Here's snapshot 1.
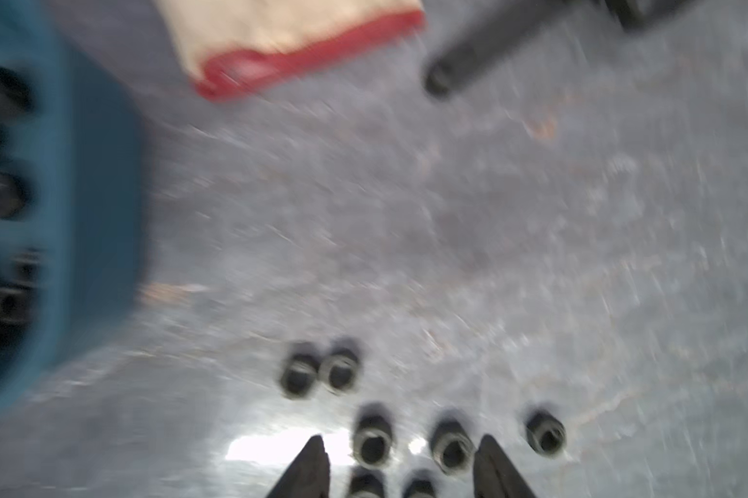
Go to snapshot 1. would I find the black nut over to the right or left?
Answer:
right
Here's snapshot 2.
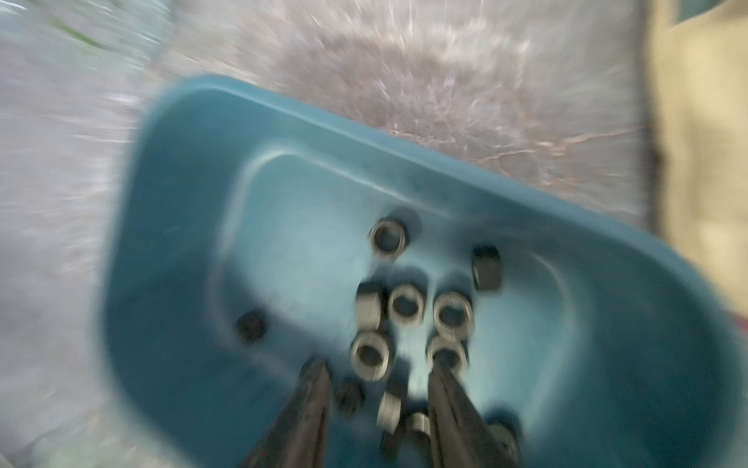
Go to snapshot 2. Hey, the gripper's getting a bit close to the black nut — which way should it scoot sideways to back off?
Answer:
left
